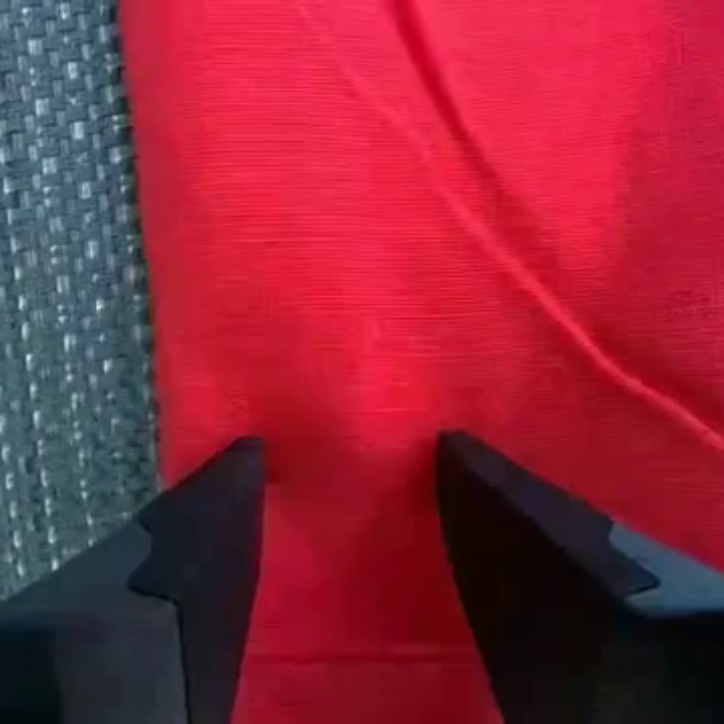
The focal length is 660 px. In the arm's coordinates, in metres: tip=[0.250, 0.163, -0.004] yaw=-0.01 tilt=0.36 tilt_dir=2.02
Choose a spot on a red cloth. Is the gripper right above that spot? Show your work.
Red cloth: at (533, 262)
Going straight down, the gripper lands at: (371, 474)
Gap right in the picture ≈ 0.027 m
Gap up in the picture ≈ 0.035 m
Picture right, in the arm's axes = (cos(yaw), sin(yaw)) = (cos(-0.01), sin(-0.01)) = (1.000, -0.010)
Picture up, in the arm's axes = (-sin(yaw), cos(yaw)) = (0.010, 1.000)
Move = gap right · picture right + gap up · picture up = 0.027 · (1.000, -0.010) + 0.035 · (0.010, 1.000) = (0.027, 0.035) m
New position = tip + move = (0.250, 0.163) + (0.027, 0.035) = (0.277, 0.198) m
Distance to move = √(0.027² + 0.035²) = 0.044 m
Lined up (within 0.02 m)? 0.044 ≥ 0.02, so no
